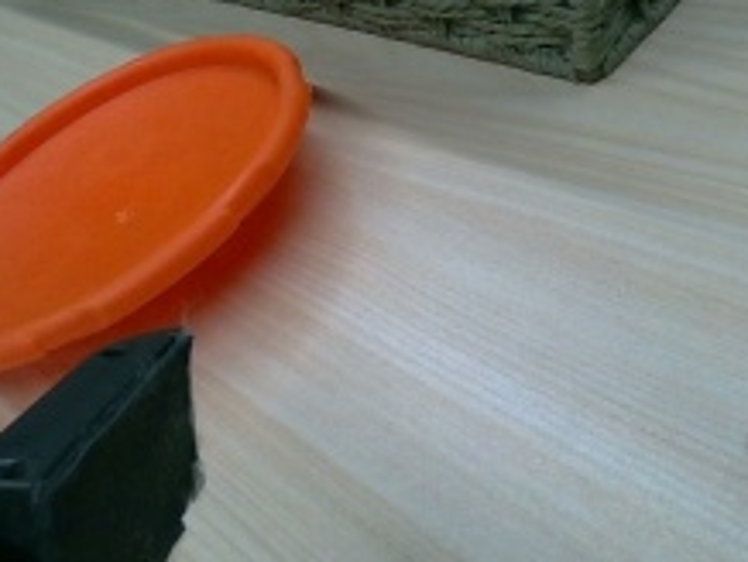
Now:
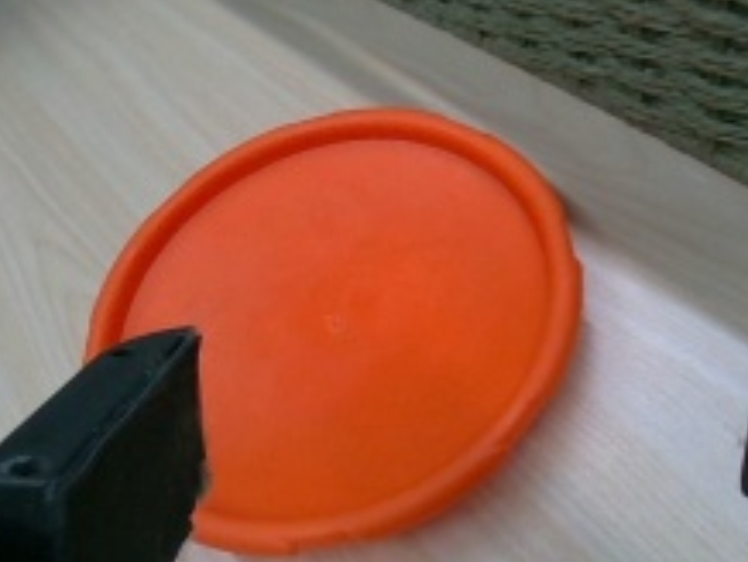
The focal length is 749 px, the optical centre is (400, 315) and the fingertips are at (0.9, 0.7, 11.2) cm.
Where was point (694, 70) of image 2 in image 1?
out of view
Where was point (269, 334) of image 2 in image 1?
[64, 242]
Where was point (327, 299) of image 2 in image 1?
[119, 201]
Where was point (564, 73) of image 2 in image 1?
[326, 4]
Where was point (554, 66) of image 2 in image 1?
[317, 1]
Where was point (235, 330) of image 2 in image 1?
[32, 244]
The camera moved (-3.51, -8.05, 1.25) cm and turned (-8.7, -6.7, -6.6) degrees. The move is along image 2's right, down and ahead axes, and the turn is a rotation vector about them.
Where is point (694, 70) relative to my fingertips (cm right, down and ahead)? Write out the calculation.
In image 1: out of view, so can't triangulate
Depth by eye ≈ 20.6 cm
Right of the camera = (x − centre x) × depth / focal length = (694 − 400) × 20.6 / 749 = 8.1 cm
Down from the camera = (y − centre y) × depth / focal length = (70 − 315) × 20.6 / 749 = -6.7 cm
Offset = (right, down, depth) − fingertips = (8.1, -6.7, 20.6) − (0.9, 0.7, 11.2) = (7.2, -7.4, 9.4) cm
Between the fingers? no
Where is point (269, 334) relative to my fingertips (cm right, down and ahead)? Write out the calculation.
In image 1: (64, 242)
Lens distortion: small
Without the rotation = (64, 242) rotated by (8.7, 6.7, 6.6) degrees = (173, 97)
Shift in y = 97 − 334 = -237 px
Pixels from centre = 97 − 315 = -218 px
Depth = (focal length × move down − pixels from centre × move ahead) / shift = (749 × (-8.05) − (-218) × 1.25) / (-237) = (-6029.45 − (-272.5)) / (-237) = -5756.95 / (-237) = 24.3 cm
Right of the camera = (x − centre x) × depth / focal length = (269 − 400) × 24.3 / 749 = -4.3 cm
Down from the camera = (y − centre y) × depth / focal length = (334 − 315) × 24.3 / 749 = 0.6 cm
Offset = (right, down, depth) − fingertips = (-4.3, 0.6, 24.3) − (0.9, 0.7, 11.2) = (-5.2, -0.1, 13.1) cm
Between the fingers? no
